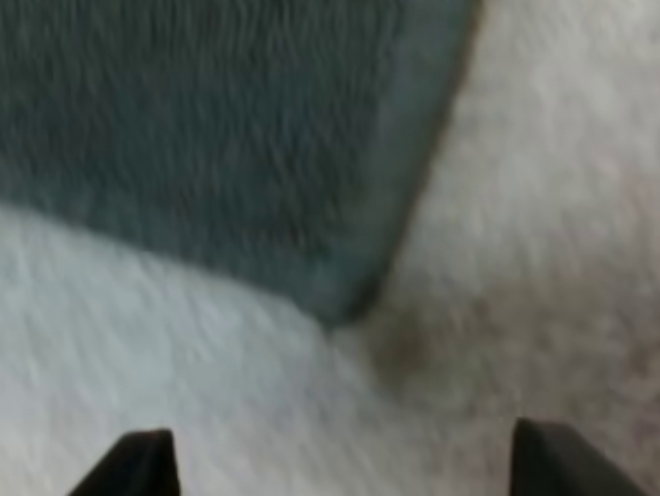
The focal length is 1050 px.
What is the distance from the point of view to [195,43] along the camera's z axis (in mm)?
213

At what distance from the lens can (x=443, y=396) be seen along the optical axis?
20.3cm

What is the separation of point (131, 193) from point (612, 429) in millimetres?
107

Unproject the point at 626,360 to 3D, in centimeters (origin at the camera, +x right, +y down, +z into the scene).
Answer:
(5.3, 2.0, 19.0)

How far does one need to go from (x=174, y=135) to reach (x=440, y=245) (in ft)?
0.20

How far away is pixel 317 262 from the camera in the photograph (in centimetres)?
20.9

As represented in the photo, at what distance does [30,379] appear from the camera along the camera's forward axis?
237 mm

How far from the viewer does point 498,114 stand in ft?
0.64

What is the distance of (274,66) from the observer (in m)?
0.21

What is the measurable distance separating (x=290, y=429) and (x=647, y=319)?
0.07 metres

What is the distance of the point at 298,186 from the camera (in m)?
0.21

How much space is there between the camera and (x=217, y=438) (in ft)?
0.73

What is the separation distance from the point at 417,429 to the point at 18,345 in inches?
3.75

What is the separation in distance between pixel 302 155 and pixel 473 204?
35mm

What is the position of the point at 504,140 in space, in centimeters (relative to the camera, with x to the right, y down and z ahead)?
(3.2, -2.0, 19.5)

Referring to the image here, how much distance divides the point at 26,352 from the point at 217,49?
8.3 centimetres

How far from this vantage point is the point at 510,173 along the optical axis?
7.66 inches

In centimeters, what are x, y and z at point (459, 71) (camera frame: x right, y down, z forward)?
(2.4, -3.3, 19.6)
